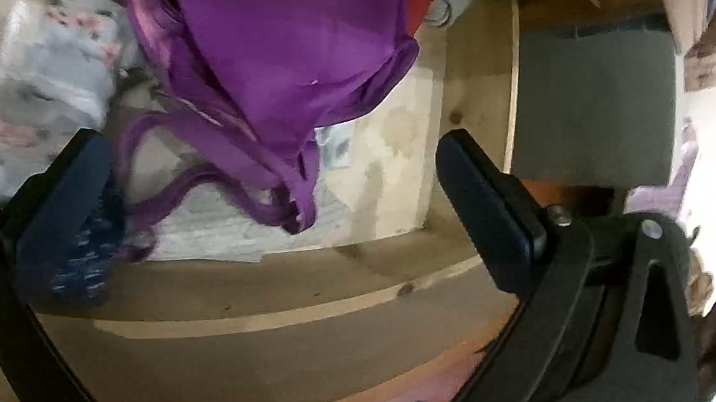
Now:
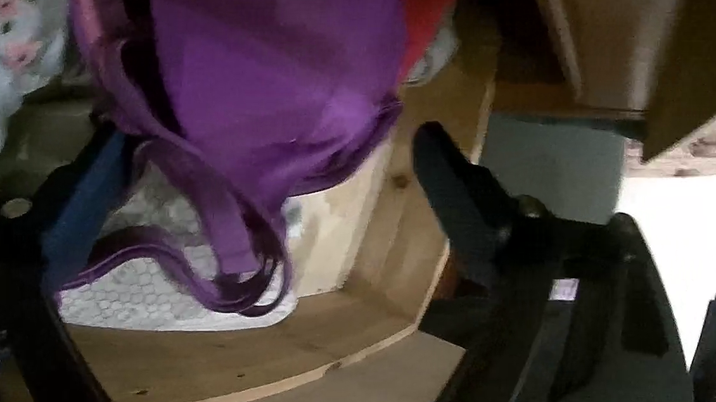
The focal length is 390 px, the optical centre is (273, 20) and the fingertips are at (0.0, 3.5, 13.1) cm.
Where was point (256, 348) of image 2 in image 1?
[332, 272]
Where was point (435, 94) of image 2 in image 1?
[470, 27]
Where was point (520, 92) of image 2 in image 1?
[550, 6]
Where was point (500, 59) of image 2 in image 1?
out of view
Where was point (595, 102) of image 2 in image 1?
[617, 4]
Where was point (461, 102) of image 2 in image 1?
[494, 30]
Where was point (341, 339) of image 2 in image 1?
[414, 264]
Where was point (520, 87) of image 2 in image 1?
[549, 2]
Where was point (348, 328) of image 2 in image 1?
[423, 255]
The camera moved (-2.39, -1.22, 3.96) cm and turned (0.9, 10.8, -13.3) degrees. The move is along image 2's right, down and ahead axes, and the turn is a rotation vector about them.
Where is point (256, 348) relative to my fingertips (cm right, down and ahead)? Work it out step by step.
Same point in image 1: (332, 272)
Lens distortion: too large to triangulate
Estimated depth ≈ 14.3 cm
Right of the camera ≈ -0.9 cm
Down from the camera ≈ 16.4 cm
From the fingertips = (right, down, depth) - fingertips = (-0.9, 16.4, 14.3) - (0.0, 3.5, 13.1) = (-0.9, 12.9, 1.2) cm
Between the fingers? no
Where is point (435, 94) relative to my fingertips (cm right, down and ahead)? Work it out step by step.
Same point in image 1: (470, 27)
Lens distortion: too large to triangulate
Estimated depth ≈ 26.4 cm
Right of the camera ≈ 11.8 cm
Down from the camera ≈ 5.4 cm
From the fingertips = (right, down, depth) - fingertips = (11.8, 5.4, 26.4) - (0.0, 3.5, 13.1) = (11.8, 1.9, 13.3) cm
Between the fingers? no
